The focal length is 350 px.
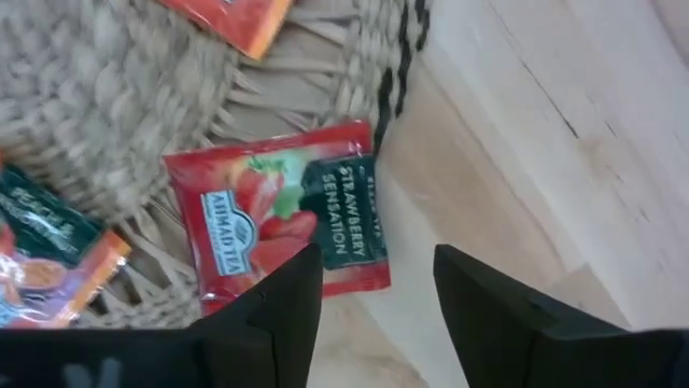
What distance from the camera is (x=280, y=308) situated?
6.6 cm

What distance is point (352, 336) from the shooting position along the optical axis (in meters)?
0.154

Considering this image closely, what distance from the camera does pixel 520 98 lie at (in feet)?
0.444

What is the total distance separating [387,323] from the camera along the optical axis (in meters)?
0.153

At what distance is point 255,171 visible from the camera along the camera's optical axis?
0.128 m

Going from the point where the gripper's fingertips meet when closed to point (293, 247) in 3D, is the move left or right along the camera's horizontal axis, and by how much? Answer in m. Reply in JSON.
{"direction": "left", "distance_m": 0.031}

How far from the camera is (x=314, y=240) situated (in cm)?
13.2

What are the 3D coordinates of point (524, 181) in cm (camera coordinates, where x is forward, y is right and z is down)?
(14.1, 7.2, -0.6)

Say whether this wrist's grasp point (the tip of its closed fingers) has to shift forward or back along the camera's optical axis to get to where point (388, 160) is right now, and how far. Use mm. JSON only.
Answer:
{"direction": "forward", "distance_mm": 30}

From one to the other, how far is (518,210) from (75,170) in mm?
181

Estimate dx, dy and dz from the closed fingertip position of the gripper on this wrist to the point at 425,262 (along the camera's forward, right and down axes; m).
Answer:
(0.039, 0.023, 0.010)

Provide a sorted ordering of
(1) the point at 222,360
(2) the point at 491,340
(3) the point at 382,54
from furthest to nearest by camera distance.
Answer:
(3) the point at 382,54 → (2) the point at 491,340 → (1) the point at 222,360

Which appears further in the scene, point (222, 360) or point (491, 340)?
point (491, 340)

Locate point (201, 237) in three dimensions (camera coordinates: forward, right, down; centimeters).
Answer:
(13.2, -5.4, 1.6)

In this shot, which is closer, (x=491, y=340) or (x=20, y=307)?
(x=491, y=340)

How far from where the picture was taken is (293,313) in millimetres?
70

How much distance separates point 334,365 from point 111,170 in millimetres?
126

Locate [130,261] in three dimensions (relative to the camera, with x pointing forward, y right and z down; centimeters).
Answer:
(14.3, -8.9, 2.7)

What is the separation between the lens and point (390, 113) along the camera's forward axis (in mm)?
134

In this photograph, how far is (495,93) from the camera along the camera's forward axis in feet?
0.444

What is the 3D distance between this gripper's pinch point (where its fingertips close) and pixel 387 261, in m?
0.030

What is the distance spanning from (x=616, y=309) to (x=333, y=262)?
0.411 ft

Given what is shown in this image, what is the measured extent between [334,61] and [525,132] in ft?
0.261

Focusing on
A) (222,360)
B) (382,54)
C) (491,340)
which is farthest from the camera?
(382,54)

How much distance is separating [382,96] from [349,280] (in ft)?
0.236

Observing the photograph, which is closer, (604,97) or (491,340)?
(491,340)
